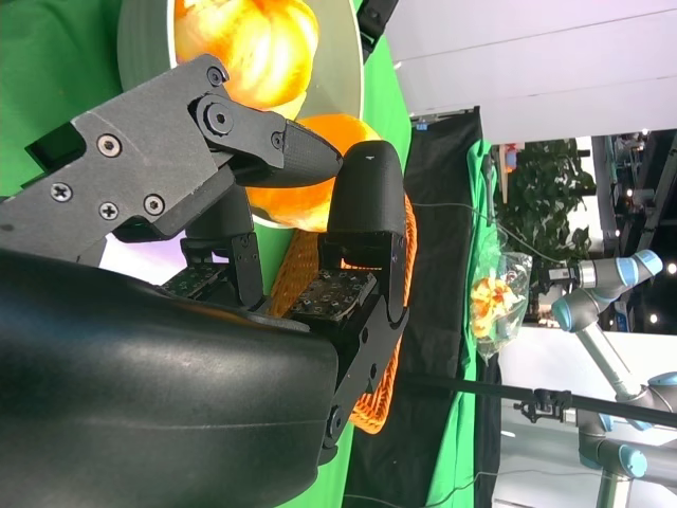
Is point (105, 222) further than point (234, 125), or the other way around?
point (234, 125)

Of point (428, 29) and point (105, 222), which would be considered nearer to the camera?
point (105, 222)

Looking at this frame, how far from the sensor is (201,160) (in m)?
0.086

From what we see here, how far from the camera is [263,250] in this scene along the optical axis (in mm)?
394

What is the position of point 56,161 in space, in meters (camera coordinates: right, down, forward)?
(-0.052, -0.017, 0.074)

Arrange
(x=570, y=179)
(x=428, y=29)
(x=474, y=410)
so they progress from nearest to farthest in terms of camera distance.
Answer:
(x=474, y=410) → (x=428, y=29) → (x=570, y=179)

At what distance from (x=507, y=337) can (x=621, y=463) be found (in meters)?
0.522

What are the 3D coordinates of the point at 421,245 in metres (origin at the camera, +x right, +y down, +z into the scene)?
(0.201, -0.020, 1.067)

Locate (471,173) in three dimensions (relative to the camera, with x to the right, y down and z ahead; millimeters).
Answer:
(351, -220, 1132)

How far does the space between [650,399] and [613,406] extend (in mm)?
892

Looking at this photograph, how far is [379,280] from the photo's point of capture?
4.97 inches

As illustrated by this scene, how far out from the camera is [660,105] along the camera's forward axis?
2261mm

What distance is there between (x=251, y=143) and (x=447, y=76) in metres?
2.621

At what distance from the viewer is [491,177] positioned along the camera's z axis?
48.78 inches

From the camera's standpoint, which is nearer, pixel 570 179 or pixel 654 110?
pixel 654 110

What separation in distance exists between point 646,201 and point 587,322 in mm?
4580

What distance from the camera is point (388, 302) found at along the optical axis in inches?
4.84

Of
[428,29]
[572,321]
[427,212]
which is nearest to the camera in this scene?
[427,212]

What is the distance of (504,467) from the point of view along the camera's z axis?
4.822 ft

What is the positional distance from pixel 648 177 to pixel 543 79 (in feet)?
11.978

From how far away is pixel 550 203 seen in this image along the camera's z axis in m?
4.238

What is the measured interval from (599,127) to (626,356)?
1506 millimetres

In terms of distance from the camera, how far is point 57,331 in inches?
1.93
